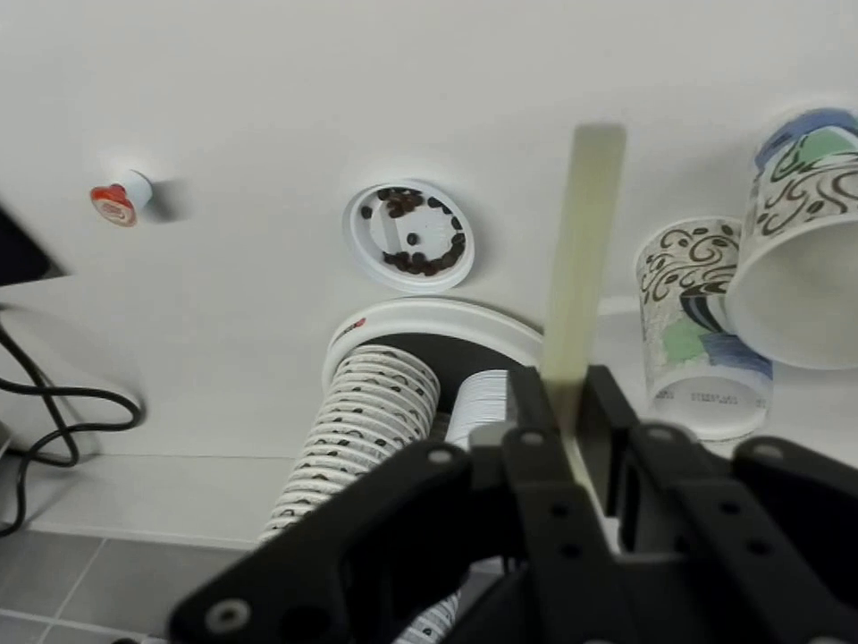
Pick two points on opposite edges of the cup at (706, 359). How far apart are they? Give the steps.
Real size: about 13.2 cm
Opposite edges: (688, 220), (717, 440)
Size in pixels = sqrt((717 - 688)^2 + (440 - 220)^2) = 222 px
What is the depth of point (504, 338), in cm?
48.9
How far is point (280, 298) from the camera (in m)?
0.565
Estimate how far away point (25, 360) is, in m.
0.766
